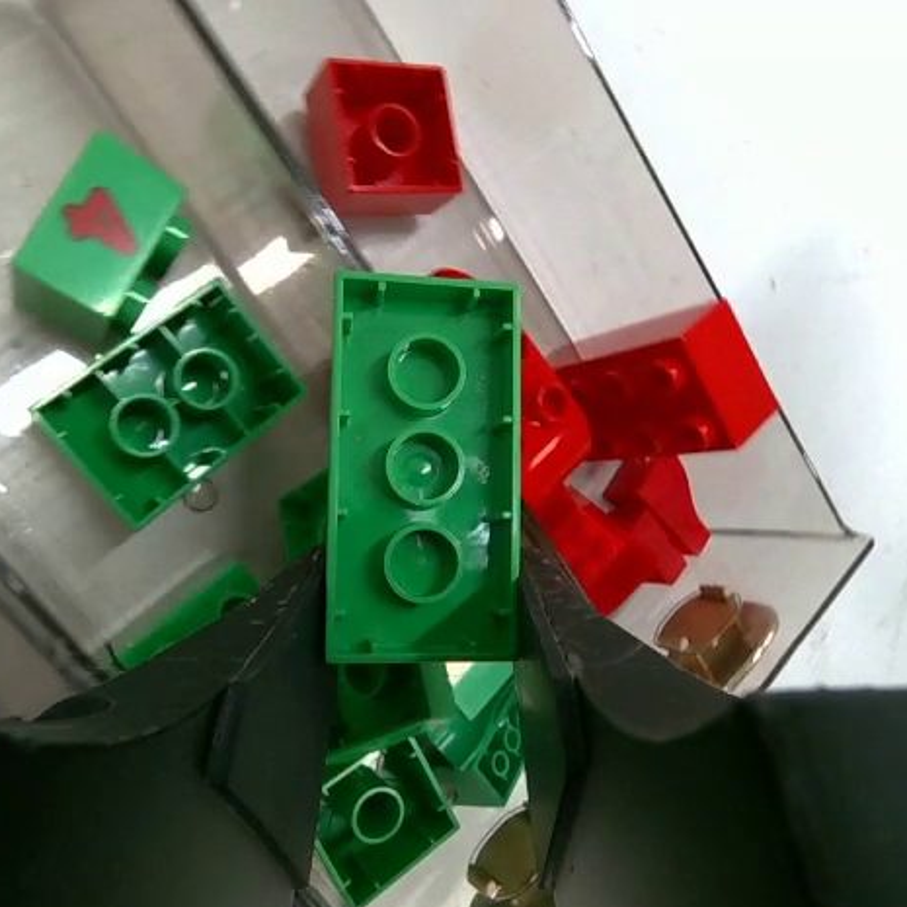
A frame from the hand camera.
If the image is cropped to the columns between its left edge and the green brick seen at (110, 233)'s center, is the green lego seen at (422, 556)'s center inside the crop?
no

With the camera looking straight north, which compass direction, east or west, leads from the green lego seen at (422, 556) toward the green brick seen at (110, 233)?
west

